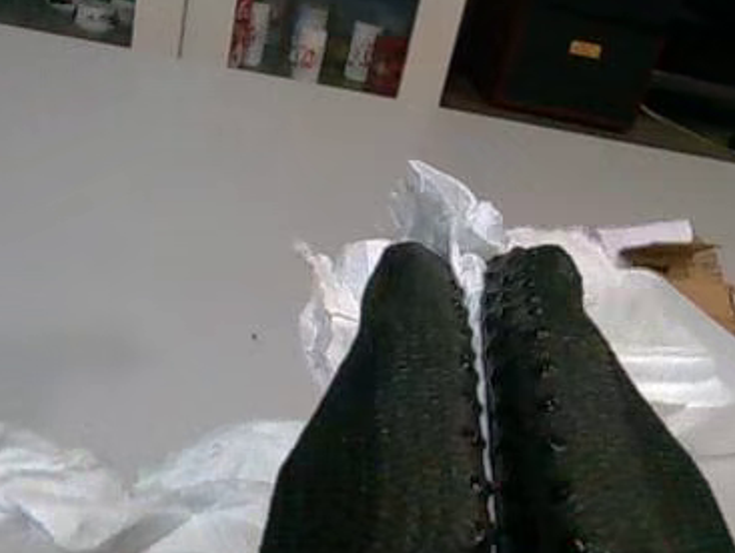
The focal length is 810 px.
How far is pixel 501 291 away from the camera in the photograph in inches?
3.68

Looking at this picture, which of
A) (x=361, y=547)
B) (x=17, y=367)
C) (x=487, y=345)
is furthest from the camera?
(x=17, y=367)

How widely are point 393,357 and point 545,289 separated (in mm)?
24

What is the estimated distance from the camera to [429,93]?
3.634 ft

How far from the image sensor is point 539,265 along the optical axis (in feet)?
0.32

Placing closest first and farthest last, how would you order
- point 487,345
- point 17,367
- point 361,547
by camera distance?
point 361,547 < point 487,345 < point 17,367

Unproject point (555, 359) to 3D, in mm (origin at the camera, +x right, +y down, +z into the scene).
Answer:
(17, 8, 74)

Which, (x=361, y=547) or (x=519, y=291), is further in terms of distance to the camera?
(x=519, y=291)

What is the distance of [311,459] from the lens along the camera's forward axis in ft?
0.22

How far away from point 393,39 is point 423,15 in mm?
79

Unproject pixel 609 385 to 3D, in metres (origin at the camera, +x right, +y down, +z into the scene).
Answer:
(0.022, 0.010, 0.072)

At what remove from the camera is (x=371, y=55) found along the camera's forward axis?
113.9 centimetres

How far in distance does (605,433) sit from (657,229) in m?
0.43

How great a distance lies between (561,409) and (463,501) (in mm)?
12

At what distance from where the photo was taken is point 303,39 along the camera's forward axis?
1.09m

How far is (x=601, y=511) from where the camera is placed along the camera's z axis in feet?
0.20

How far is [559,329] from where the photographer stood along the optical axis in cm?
8.0

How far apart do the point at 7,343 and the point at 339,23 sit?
2.950 feet

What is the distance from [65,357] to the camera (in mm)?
304

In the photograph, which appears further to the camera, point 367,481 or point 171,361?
point 171,361

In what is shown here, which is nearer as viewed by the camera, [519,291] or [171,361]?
[519,291]

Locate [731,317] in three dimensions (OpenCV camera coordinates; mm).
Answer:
(198, 22, 431)

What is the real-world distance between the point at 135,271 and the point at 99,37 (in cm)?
79.4
